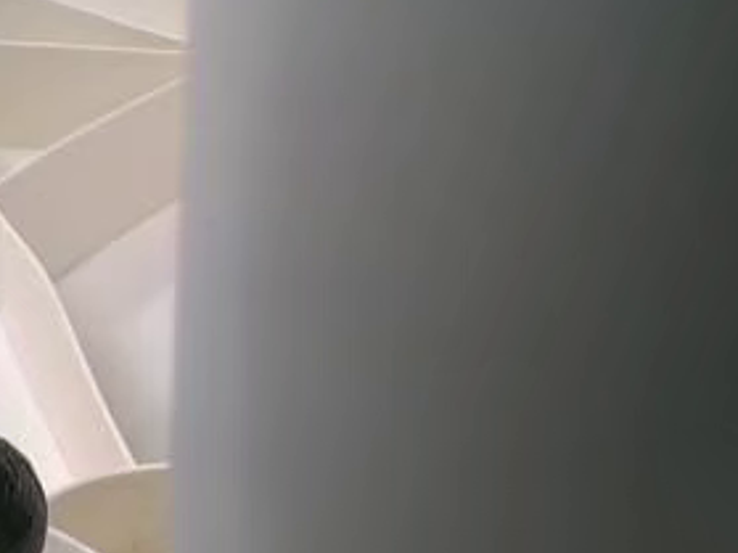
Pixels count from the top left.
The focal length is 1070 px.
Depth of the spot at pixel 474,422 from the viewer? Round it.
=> I'd estimate 5 cm.
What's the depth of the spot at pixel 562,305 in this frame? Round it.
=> About 5 cm.
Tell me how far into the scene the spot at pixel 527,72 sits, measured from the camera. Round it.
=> Approximately 5 cm.
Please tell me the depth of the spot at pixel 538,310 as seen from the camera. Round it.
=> Somewhere near 5 cm.
